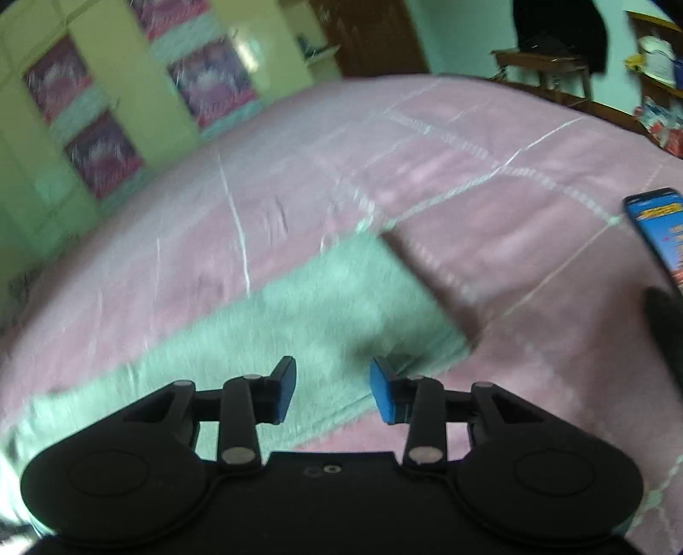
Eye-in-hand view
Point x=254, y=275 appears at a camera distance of 33 cm.
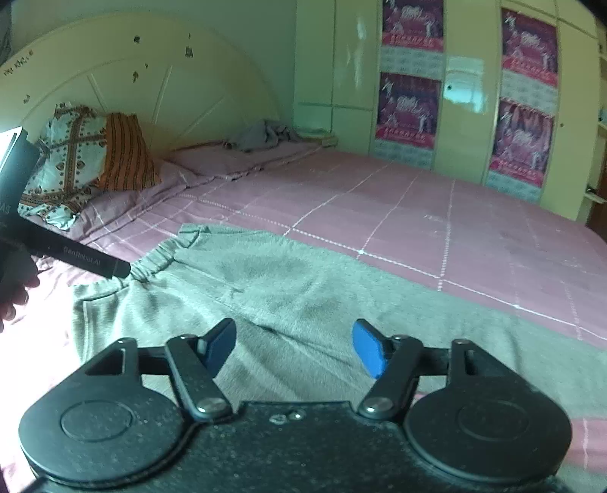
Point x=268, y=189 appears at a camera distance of 79 cm.
